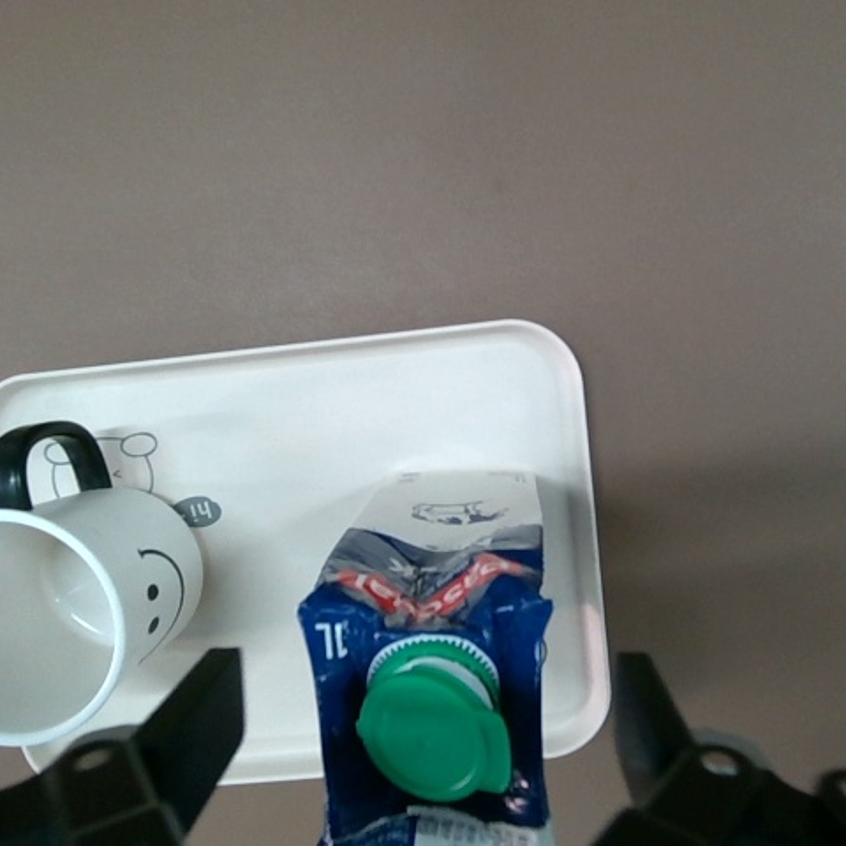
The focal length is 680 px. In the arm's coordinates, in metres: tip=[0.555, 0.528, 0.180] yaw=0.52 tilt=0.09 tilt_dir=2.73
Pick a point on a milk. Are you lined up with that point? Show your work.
Milk: at (429, 677)
Where the gripper would land: (435, 674)
Error right in the image ≈ 0.000 m
Error up in the image ≈ 0.007 m
Image right, in the arm's axes = (cos(yaw), sin(yaw)) = (cos(0.52), sin(0.52)) = (0.868, 0.497)
Image up, in the arm's axes = (-sin(yaw), cos(yaw)) = (-0.497, 0.868)
Move = error right × image right + error up × image up = 0.000 × (0.868, 0.497) + 0.007 × (-0.497, 0.868) = (-0.003, 0.006) m
Target = tip + move = (0.555, 0.528) + (-0.003, 0.006) = (0.552, 0.534) m
Length of the move = √((-0.003)² + 0.006²) = 0.007 m
Lined up (within 0.02 m)? 0.007 < 0.02, so yes
